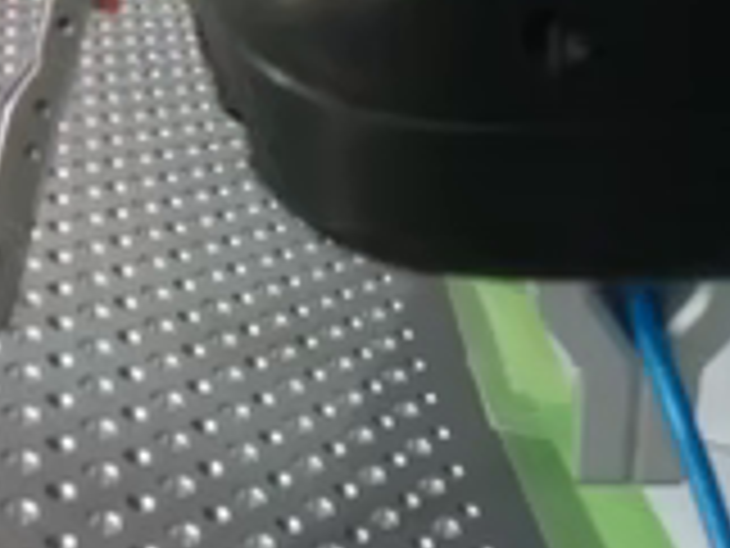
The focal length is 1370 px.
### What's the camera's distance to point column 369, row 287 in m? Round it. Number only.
0.52

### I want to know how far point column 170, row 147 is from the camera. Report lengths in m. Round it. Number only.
0.57

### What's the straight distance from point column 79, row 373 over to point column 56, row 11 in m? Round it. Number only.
0.22

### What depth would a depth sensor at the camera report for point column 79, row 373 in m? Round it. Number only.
0.41

